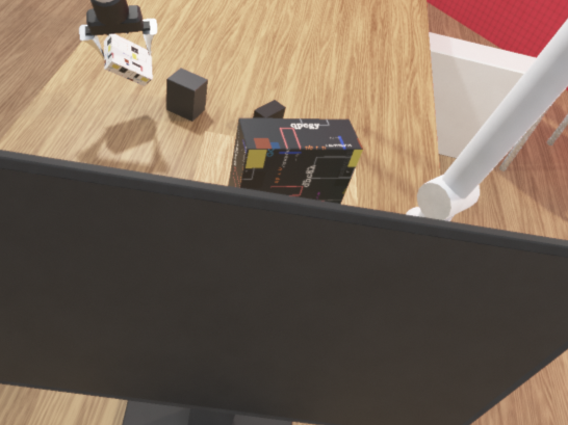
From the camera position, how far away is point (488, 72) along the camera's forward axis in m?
1.98

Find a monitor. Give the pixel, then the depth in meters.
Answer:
[220,304], 0.419 meters

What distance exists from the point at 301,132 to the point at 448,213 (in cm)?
29.3

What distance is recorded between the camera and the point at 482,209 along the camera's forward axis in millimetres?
2060

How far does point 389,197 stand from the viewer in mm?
1036

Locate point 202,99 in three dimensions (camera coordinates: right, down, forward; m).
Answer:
(-0.170, -0.234, 1.078)

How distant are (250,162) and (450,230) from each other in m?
0.42

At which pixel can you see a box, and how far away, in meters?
(127, 59), 0.961 meters

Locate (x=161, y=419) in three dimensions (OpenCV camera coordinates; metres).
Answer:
(-0.157, 0.266, 0.636)

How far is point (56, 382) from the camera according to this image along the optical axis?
0.54 m

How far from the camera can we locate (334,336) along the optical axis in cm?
44.8

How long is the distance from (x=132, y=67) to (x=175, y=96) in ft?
0.38

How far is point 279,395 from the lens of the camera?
21.24 inches

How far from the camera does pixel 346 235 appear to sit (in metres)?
0.35

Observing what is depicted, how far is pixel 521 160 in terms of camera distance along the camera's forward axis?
7.677 feet
